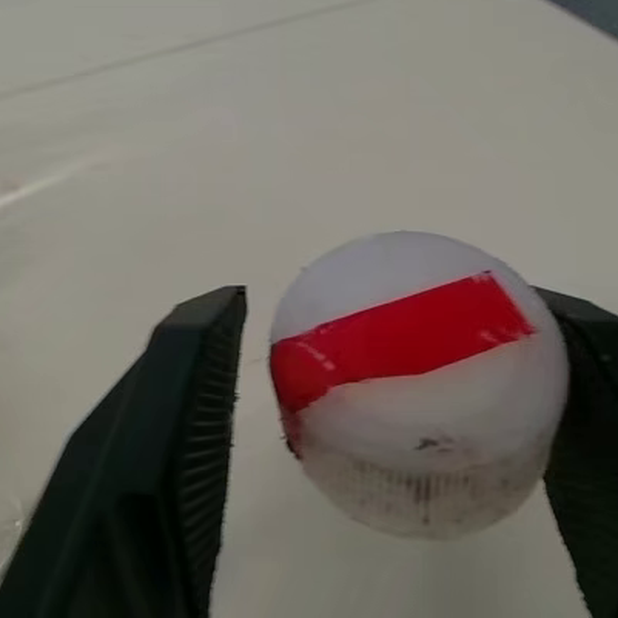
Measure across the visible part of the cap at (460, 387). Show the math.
Actual span ~ 3.5 cm
Edges: (271, 374), (565, 395)
Apparent span = sqrt((565 - 271)**2 + (395 - 374)**2) = 295 px
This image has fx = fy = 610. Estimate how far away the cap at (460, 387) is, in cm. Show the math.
Distance = focal length * actual span / apparent span = 610 * 3.5 / 295 = 7.2 cm
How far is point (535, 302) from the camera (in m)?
0.076
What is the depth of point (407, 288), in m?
0.076
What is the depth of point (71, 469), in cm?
6.2
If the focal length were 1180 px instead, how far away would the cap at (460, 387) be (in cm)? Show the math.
Distance = focal length * actual span / apparent span = 1180 * 3.5 / 295 = 14.0 cm
